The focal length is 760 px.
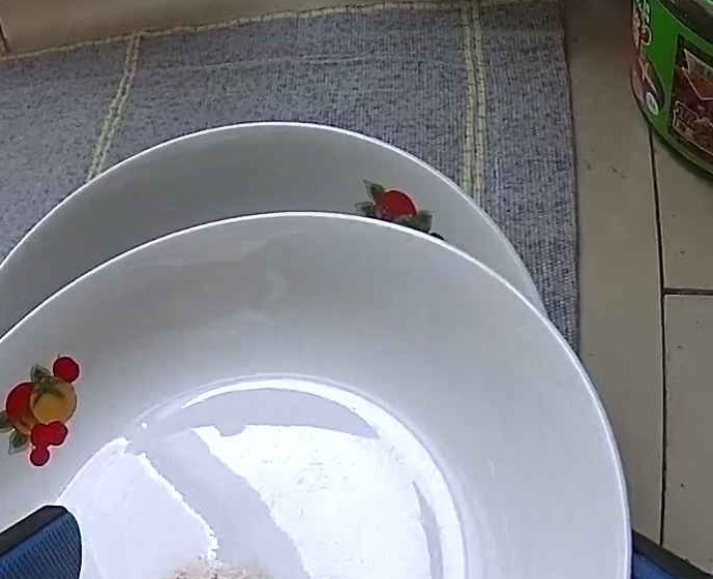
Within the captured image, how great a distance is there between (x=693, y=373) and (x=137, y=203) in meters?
0.157

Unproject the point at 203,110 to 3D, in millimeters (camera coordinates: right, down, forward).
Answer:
(-57, -68, 281)

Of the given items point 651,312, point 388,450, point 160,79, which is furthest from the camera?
point 160,79

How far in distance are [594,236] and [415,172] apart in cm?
6.3

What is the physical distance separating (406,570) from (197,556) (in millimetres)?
46

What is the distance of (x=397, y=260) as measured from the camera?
0.480 feet

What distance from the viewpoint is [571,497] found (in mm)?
118

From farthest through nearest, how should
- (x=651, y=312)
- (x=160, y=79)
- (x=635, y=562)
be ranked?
(x=160, y=79), (x=651, y=312), (x=635, y=562)

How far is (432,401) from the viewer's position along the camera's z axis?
5.80 inches

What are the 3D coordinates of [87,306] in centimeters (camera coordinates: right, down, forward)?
(-6.0, 0.3, 16.6)

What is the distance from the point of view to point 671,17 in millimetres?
183

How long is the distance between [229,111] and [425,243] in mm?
159

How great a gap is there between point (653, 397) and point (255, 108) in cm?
17.0

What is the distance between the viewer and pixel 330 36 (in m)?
0.282

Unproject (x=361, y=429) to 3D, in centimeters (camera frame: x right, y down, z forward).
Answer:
(0.1, 2.9, 15.7)

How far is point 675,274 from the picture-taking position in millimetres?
209

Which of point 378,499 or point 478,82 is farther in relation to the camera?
point 478,82

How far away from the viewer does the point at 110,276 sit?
0.165m

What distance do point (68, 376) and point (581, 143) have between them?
0.168 m

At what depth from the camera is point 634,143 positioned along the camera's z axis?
233 mm

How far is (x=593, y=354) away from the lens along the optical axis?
0.204 m

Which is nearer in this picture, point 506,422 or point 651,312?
point 506,422

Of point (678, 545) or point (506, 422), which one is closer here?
point (506, 422)
